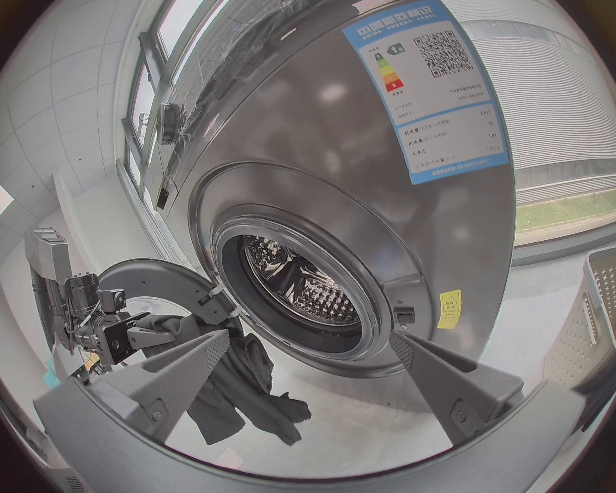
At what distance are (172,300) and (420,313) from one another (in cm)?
46.1

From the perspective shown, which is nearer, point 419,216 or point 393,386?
point 419,216

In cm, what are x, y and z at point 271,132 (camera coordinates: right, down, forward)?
(-2.9, -9.1, 12.0)

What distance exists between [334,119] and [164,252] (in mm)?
3806

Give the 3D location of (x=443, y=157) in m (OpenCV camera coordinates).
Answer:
(0.080, -0.052, 0.078)

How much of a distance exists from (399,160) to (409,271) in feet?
0.296

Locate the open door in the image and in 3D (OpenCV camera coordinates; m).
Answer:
(158,283), at (-0.332, 0.084, 0.303)

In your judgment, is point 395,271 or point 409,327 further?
point 409,327

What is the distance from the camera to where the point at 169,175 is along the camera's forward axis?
0.724 feet

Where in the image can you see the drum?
[298,289]

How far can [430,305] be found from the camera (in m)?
0.137

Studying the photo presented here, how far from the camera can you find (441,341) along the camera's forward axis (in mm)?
151

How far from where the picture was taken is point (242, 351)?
0.660 feet

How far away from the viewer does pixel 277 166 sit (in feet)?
0.450

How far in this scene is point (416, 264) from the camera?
0.126 meters

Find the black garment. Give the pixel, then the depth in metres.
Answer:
(245,388), 0.183 metres

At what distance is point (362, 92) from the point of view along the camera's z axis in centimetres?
7.8

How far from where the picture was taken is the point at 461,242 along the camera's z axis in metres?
0.097

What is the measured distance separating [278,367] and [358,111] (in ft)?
2.825
